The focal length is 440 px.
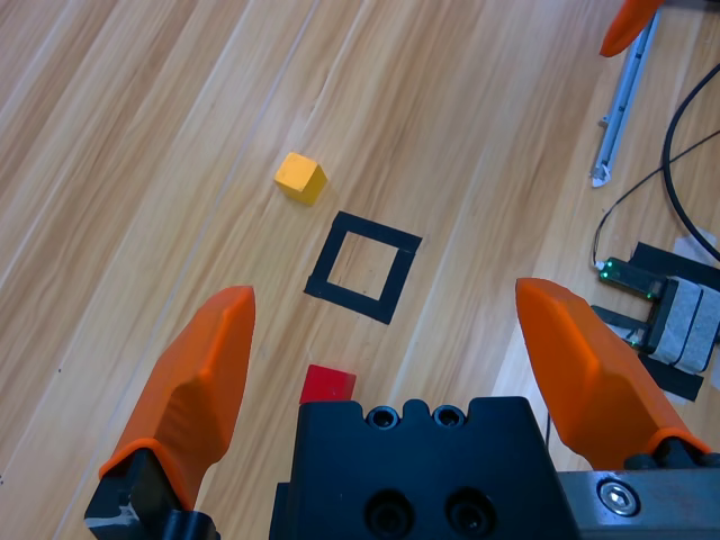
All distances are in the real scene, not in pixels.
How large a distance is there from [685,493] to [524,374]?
0.38 m

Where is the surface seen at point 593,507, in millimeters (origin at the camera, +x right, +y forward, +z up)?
(35, 65, -35)

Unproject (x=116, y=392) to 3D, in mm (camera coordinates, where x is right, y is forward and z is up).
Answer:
(-281, 510, -138)

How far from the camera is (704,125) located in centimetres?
45.2

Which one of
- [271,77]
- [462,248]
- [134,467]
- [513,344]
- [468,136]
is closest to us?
[134,467]

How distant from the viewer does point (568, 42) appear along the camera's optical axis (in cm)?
50.8

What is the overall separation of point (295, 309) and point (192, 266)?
14.4 centimetres

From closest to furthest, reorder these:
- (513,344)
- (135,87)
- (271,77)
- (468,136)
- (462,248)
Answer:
1. (513,344)
2. (462,248)
3. (468,136)
4. (271,77)
5. (135,87)

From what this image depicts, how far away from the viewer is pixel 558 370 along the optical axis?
110mm

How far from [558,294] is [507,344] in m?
0.34

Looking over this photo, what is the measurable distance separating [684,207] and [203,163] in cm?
54.6

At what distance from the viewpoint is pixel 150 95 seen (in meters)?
0.62

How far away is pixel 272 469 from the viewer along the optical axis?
451 millimetres

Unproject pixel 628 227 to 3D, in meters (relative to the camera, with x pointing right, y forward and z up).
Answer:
(0.270, 0.441, 0.046)

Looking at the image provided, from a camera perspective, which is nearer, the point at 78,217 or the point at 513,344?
the point at 513,344

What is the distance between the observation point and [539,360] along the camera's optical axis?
12.2 cm

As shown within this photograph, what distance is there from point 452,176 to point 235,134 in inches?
11.14

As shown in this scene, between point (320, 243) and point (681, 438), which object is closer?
point (681, 438)

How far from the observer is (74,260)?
570 millimetres

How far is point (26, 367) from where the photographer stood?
54.3 cm

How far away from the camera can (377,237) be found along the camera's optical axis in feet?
1.62

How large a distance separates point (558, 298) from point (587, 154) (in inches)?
16.66

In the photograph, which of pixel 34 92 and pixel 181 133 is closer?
pixel 181 133
